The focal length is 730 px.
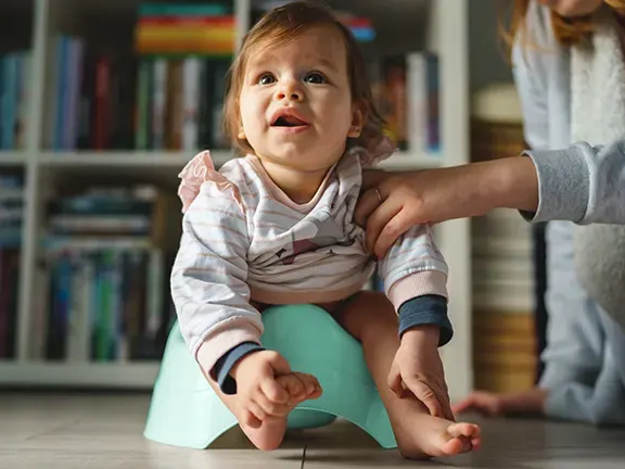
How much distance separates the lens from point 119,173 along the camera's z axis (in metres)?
1.66

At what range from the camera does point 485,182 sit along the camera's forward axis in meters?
0.78

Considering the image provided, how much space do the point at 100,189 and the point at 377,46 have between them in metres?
0.78

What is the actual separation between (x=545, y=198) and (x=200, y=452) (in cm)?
44

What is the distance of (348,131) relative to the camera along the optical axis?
2.73 ft

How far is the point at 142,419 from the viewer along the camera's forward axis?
1.05 metres

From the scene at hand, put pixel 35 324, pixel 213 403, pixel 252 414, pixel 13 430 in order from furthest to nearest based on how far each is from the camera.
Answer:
pixel 35 324, pixel 13 430, pixel 213 403, pixel 252 414

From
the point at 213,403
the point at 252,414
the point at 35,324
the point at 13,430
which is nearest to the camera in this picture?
the point at 252,414

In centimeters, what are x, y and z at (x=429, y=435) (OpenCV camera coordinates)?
(10, 18, 64)

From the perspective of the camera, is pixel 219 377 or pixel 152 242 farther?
pixel 152 242

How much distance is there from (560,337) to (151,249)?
834 mm

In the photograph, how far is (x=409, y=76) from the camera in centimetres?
157

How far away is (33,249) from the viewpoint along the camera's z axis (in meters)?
1.49

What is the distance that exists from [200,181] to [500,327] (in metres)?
0.90

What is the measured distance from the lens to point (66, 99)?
1.55 meters

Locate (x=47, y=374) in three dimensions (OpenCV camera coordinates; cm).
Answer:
(-54, 28, 146)

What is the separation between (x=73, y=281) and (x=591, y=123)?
1.05m

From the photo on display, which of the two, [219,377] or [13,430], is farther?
[13,430]

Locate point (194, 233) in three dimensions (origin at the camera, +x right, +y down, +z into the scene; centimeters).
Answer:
(-12, 0, 75)

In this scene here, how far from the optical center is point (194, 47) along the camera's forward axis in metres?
1.58

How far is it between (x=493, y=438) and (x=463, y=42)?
2.97ft

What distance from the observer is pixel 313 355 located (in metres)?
0.75

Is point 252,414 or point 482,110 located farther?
point 482,110
